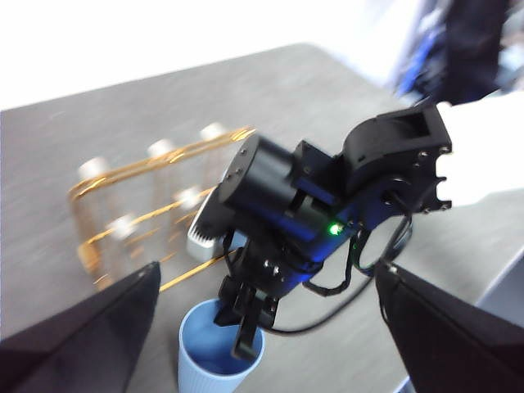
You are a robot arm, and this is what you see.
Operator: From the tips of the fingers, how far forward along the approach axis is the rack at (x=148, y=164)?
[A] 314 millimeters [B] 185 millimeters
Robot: [A]
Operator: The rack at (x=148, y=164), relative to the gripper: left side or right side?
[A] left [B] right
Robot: [A]
